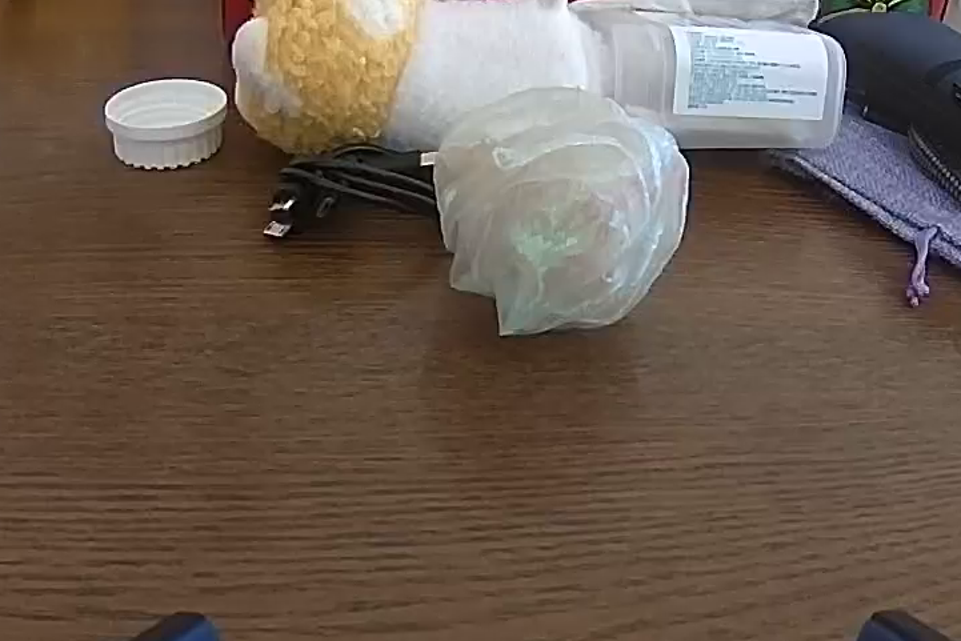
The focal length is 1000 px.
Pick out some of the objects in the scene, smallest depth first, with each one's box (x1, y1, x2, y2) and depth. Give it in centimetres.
1. crumpled translucent plastic bag: [435, 88, 689, 336]; 21.8 cm
2. black cable: [264, 144, 439, 240]; 27.6 cm
3. white bottle cap: [104, 79, 228, 169]; 29.2 cm
4. clear plastic bottle: [581, 7, 846, 149]; 30.9 cm

